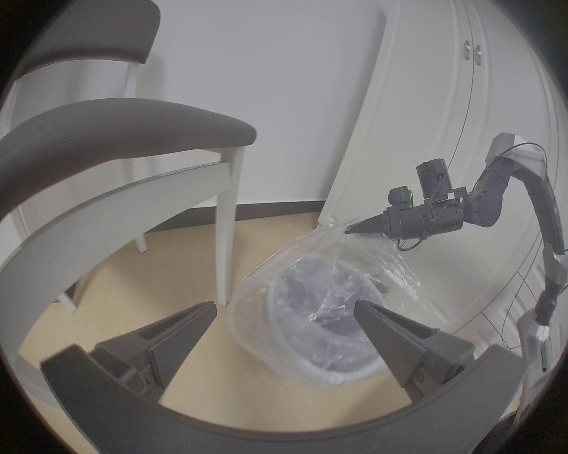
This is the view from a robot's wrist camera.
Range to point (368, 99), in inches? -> 18.1
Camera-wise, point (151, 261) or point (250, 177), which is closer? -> point (151, 261)
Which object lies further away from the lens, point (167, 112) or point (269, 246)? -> point (269, 246)
